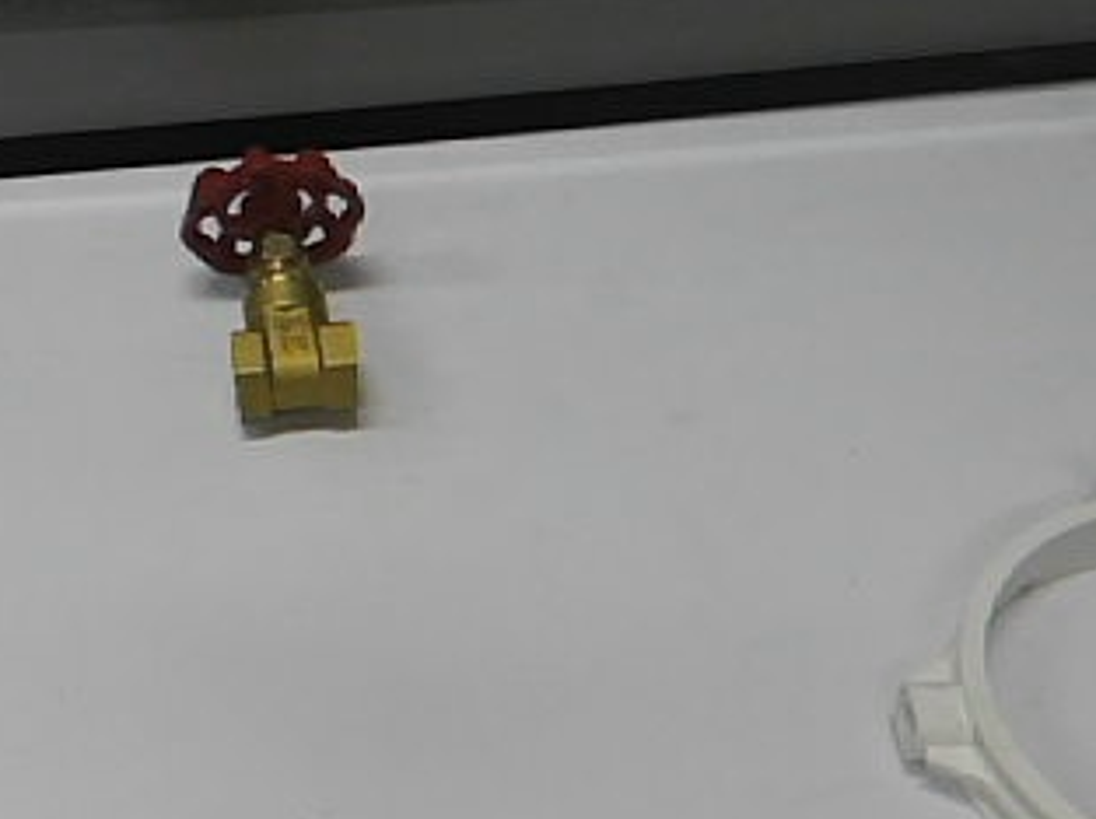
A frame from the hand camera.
From end to end, how long is the brass valve at pixel <292, 355>?
52 millimetres
Tell me how far into the scene the brass valve at pixel <292, 355> sits, measured from the camera.
459 millimetres
For a two-finger grasp, how wide is the brass valve at pixel <292, 355>?
31 millimetres
